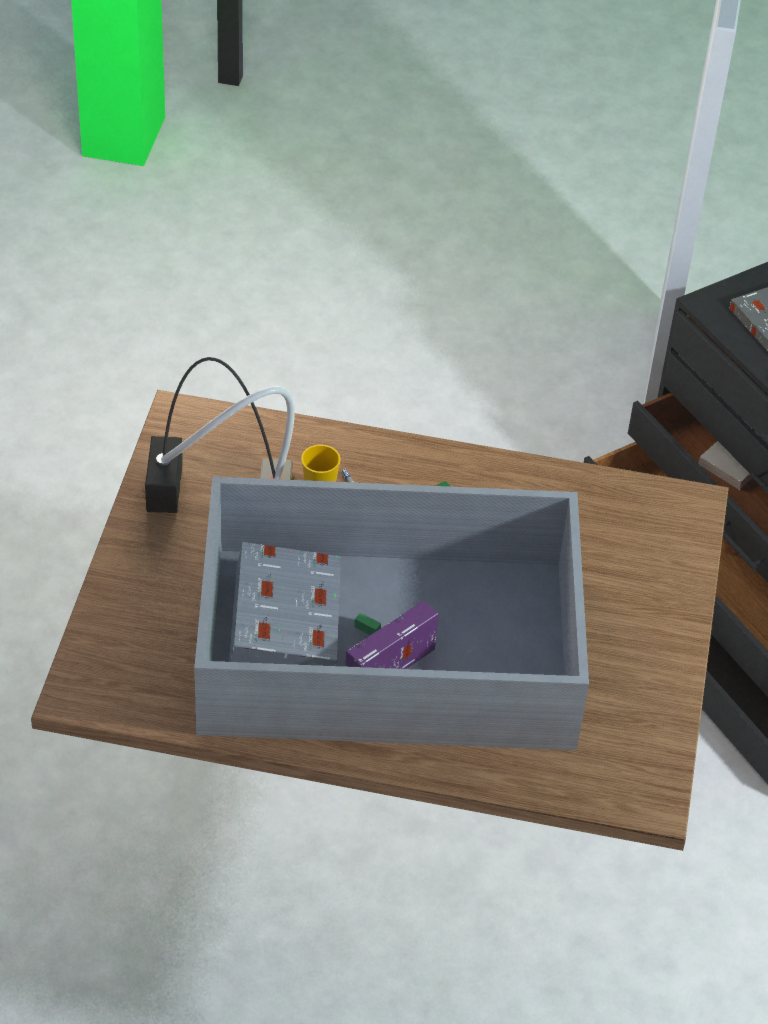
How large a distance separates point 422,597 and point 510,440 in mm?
1340

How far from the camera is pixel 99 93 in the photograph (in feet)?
17.696

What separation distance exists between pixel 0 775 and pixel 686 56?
2.909 meters

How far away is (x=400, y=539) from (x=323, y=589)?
0.181m

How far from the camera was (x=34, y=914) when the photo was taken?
13.284 feet

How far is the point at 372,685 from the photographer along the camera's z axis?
10.970 ft

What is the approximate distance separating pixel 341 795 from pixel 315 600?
81.7 cm

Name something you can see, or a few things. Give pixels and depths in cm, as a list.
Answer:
- box (398, 641): 347.2 cm
- block (366, 624): 358.1 cm

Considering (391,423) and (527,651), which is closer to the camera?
(527,651)

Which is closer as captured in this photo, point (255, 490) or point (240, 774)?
point (255, 490)

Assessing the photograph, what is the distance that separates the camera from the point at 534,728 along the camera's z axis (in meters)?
3.417

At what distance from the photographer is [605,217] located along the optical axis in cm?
548.7

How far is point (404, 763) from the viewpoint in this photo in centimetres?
342.5

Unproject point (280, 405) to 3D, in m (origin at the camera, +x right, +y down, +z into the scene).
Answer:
(-0.235, -0.242, 4.982)

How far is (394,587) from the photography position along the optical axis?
12.025 ft

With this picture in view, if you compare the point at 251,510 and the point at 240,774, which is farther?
the point at 240,774

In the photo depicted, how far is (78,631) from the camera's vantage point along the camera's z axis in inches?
140.71

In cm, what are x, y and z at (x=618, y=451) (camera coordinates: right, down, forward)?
(49.8, -12.8, 464.8)
